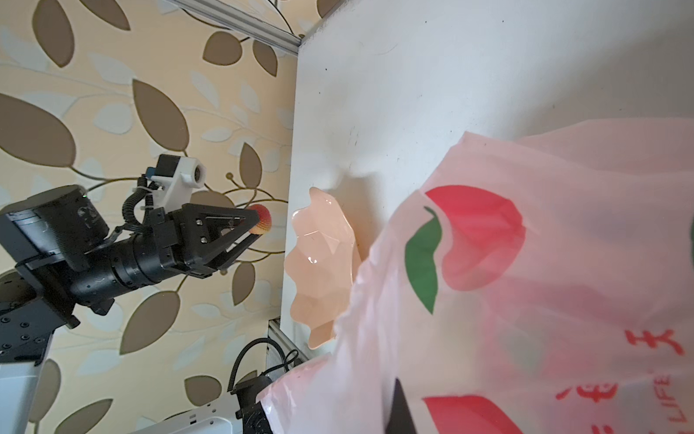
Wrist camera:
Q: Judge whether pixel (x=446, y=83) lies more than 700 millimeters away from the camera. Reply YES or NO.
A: NO
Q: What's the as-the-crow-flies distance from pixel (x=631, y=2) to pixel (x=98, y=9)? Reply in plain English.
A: A straight line from pixel (x=631, y=2) to pixel (x=98, y=9) would be 894 millimeters long.
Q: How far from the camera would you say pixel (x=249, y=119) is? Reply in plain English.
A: In this image, the depth of pixel (x=249, y=119) is roughly 849 millimeters.
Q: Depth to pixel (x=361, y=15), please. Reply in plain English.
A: The distance between the lens and pixel (x=361, y=15) is 527 millimeters.
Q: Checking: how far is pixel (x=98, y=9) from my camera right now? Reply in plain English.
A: The depth of pixel (x=98, y=9) is 679 millimeters.
